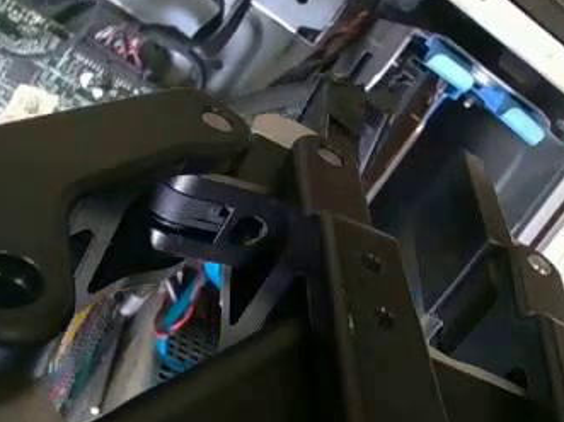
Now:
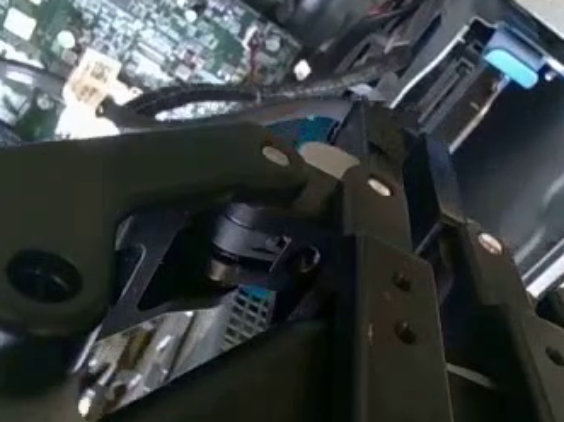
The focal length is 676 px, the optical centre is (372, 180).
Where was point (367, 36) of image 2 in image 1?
[292, 86]
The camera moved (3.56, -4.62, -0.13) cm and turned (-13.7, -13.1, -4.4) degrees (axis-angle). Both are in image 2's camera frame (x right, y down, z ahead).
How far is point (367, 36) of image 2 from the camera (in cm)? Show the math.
In image 1: (292, 86)
Lens distortion: small
With the camera's turn undone = (292, 86) rotated by (13.7, 13.1, 4.4) degrees = (462, -89)
Shift in y = -89 - 36 = -125 px
Pixels from centre = -89 - 180 = -269 px
Depth = (focal length × move down - pixels from centre × move ahead) / shift = (676 × (-4.62) - (-269) × (-0.13)) / (-125) = (-3123.12 - 34.97) / (-125) = -3158.09 / (-125) = 25.3 cm
